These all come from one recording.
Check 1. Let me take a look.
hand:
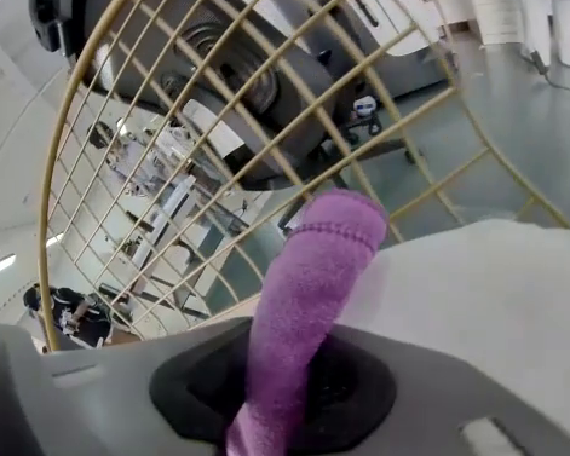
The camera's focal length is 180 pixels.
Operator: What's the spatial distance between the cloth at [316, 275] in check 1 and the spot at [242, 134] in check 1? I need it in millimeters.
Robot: Roughly 381 millimeters.
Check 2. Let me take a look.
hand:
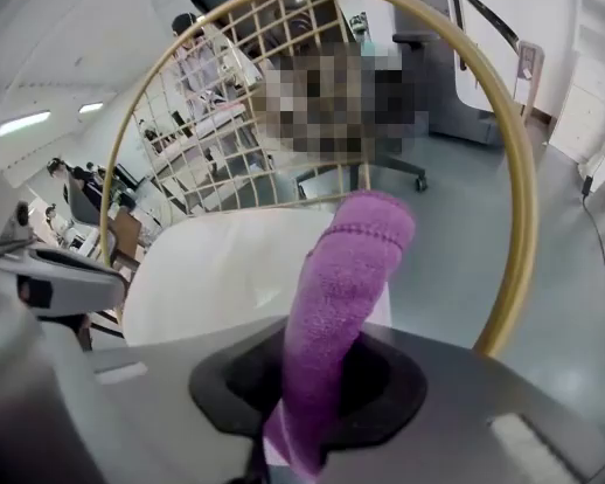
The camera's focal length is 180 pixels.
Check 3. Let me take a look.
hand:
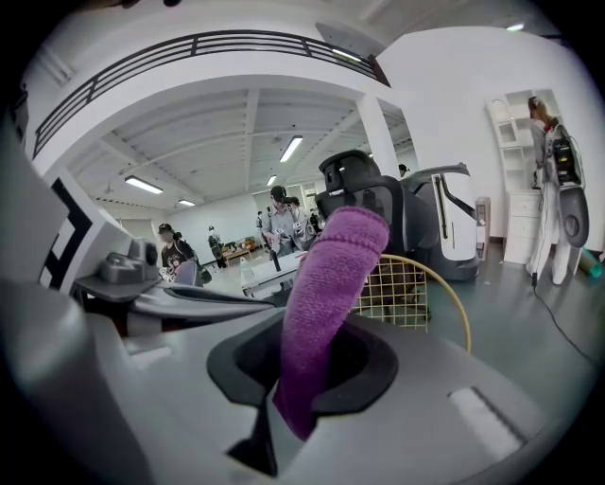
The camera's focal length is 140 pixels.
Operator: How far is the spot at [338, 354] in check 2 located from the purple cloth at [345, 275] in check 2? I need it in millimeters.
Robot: Best guess: 35 millimeters.
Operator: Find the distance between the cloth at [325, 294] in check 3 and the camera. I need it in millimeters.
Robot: Close to 69 millimeters.
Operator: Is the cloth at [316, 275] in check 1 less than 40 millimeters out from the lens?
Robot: Nope.
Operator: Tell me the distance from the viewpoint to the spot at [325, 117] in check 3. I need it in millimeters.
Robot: Depth: 2270 millimeters.
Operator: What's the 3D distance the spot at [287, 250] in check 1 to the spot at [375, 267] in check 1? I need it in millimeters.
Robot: It comes to 66 millimeters.
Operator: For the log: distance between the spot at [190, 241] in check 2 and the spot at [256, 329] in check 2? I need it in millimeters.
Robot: I'd say 260 millimeters.
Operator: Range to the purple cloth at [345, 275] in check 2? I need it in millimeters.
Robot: 68 millimeters, roughly.
